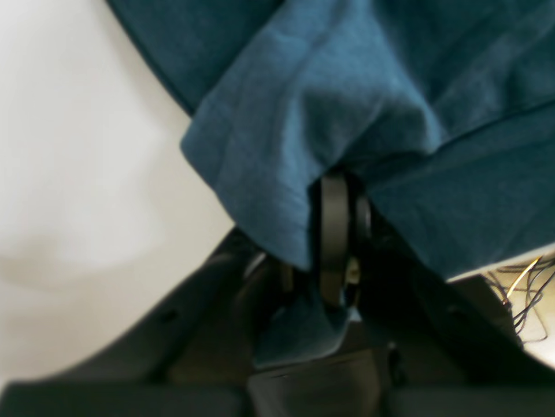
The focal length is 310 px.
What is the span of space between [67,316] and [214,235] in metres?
0.096

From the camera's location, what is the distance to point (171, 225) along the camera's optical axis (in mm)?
126

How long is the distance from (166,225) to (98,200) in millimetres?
28

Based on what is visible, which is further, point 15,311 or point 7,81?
point 15,311

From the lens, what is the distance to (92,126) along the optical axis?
4.67 inches

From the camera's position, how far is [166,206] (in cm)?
12.3

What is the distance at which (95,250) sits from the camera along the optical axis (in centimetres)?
14.1

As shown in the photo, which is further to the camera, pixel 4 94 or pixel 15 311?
pixel 15 311

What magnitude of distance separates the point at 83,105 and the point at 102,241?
53 millimetres

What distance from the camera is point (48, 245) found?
0.484 ft

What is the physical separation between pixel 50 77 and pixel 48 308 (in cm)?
11.0

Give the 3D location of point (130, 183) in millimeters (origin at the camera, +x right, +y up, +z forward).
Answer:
(-53, 9, 123)

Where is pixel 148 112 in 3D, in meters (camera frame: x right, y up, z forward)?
(-0.042, 0.032, 0.110)

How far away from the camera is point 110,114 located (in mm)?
115

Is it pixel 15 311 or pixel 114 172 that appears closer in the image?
pixel 114 172

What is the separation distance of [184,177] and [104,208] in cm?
3.9

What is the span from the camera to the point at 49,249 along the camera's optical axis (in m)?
0.148

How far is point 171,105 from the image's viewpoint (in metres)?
0.105

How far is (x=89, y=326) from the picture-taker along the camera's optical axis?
16.3cm

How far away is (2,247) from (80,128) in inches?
3.07

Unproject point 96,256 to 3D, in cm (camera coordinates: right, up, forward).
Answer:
(-7.5, -2.0, 14.2)
